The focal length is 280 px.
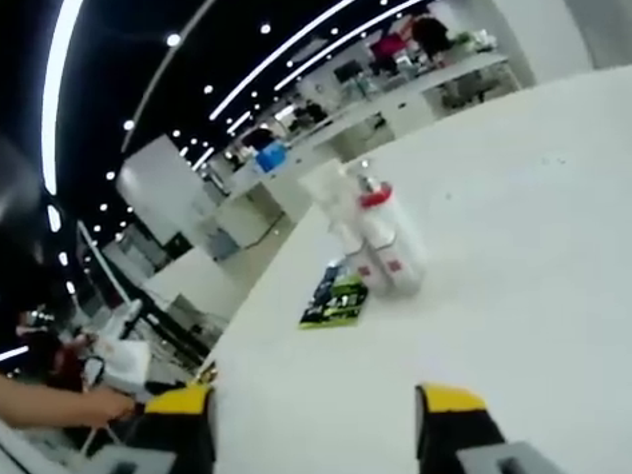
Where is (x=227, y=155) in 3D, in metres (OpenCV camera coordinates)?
(-1.660, -1.574, 4.992)

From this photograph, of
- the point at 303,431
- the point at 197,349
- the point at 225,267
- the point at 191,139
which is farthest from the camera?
the point at 191,139

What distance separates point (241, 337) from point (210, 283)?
1.663 meters

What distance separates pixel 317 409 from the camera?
26.9 centimetres

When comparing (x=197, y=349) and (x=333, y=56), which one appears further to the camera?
(x=333, y=56)

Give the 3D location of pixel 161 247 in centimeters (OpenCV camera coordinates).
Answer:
(-286.7, 14.2, 462.5)

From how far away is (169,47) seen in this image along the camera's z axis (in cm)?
228.2

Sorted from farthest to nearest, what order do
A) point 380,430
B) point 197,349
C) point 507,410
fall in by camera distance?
point 197,349, point 380,430, point 507,410

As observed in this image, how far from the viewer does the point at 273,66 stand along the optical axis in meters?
4.798

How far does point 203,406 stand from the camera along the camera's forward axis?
8.1cm

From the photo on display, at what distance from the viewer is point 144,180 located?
3.959 m

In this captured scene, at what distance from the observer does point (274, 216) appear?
158.02 inches

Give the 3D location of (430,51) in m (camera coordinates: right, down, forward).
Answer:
(1.621, -2.719, 3.127)

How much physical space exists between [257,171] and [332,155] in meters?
0.977

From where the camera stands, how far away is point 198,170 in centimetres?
464.5

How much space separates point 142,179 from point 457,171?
4742 mm

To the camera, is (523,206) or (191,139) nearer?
(523,206)

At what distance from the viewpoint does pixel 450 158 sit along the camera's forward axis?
1.873 ft

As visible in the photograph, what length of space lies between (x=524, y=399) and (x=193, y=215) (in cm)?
477.8

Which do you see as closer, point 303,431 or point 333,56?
point 303,431

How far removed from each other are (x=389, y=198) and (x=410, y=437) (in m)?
0.248

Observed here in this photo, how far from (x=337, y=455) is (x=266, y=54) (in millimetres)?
5511

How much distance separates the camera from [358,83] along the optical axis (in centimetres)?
488.5
